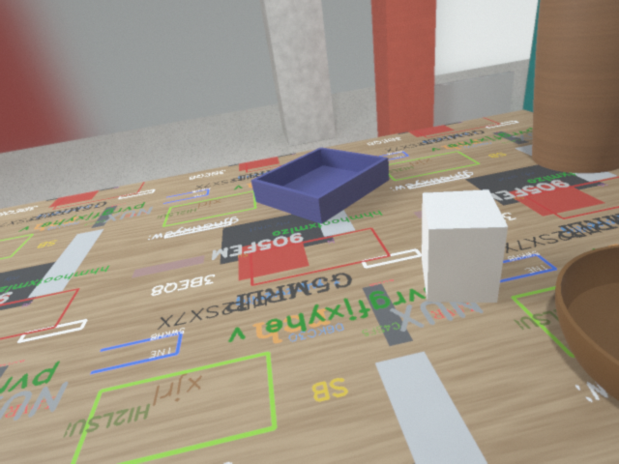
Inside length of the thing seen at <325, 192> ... 7.3 centimeters
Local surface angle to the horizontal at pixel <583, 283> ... 69 degrees
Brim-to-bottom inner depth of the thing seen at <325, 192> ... 1.5 centimeters
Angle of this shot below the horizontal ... 30 degrees
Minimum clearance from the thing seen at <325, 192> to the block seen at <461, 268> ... 7.3 centimeters
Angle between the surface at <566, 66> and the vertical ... 5 degrees
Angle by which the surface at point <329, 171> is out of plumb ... 88 degrees
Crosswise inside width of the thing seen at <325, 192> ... 6.4 centimeters
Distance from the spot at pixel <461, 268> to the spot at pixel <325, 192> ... 11.0 centimeters
